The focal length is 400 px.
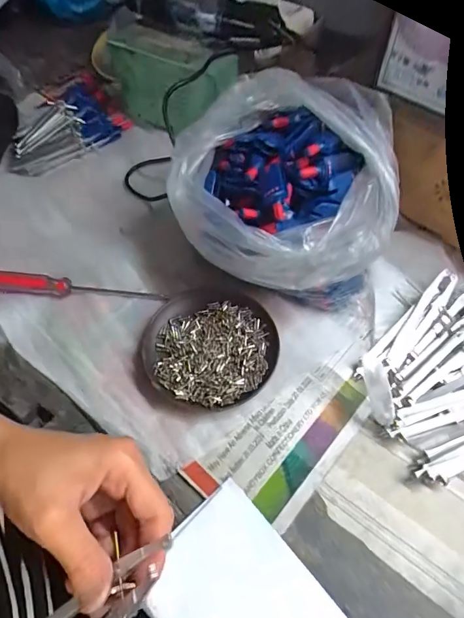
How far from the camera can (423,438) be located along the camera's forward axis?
321mm

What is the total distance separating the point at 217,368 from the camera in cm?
34.6

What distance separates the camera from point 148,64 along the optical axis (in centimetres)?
48.0

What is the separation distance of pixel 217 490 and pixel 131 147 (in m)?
0.437

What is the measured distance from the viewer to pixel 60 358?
36.0 cm

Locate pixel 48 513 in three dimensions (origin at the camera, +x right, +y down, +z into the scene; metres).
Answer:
(-0.094, 0.104, 0.205)

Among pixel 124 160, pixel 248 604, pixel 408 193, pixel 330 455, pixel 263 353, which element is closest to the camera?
pixel 248 604

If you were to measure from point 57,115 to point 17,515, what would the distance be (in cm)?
51.6

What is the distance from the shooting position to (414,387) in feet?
1.094

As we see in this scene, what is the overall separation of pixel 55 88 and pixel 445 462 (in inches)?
28.46

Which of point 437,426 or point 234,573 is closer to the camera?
point 234,573

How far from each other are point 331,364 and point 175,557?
19.6 centimetres

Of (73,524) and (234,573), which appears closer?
(73,524)

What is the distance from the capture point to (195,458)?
0.321 m

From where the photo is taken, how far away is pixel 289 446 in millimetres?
325

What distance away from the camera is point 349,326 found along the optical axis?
0.379 m

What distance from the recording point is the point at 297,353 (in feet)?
1.191

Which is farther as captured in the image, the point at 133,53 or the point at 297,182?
the point at 133,53

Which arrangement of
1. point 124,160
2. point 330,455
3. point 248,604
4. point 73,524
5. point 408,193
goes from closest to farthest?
point 73,524, point 248,604, point 330,455, point 408,193, point 124,160

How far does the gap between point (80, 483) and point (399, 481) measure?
0.766 feet

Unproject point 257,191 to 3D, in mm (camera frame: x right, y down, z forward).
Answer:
(22, -104, 356)

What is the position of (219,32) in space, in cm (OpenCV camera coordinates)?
(-1.5, -32.4, 47.2)

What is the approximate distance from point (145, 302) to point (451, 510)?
1.013ft
